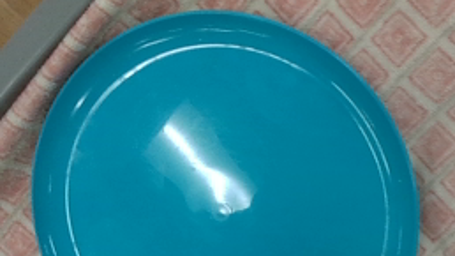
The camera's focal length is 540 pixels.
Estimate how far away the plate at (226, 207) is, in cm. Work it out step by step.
True size: about 17.6 cm
Edges: (34, 204), (417, 204)
Size in pixels = 417 - 34 = 383 px
Distance = focal length * true size / size in pixels = 540 * 17.6 / 383 = 24.8 cm
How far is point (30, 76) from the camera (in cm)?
23.5
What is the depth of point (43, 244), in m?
0.257
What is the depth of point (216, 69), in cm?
24.0
